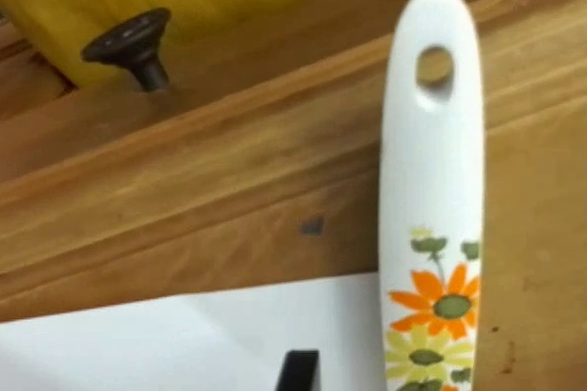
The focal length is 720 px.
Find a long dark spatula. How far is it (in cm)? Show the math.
Pixel: (434, 178)
Endpoints: (378, 256), (482, 257)
Size in the image = sqrt((482 - 378)^2 + (257 - 256)^2) = 104 px
Real size ≈ 2.1 cm
Distance from the camera = focal length * real size / size in the image = 720 * 2.1 / 104 = 14.5 cm
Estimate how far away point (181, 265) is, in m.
0.175
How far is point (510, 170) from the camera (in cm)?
15.6
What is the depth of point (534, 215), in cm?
16.2
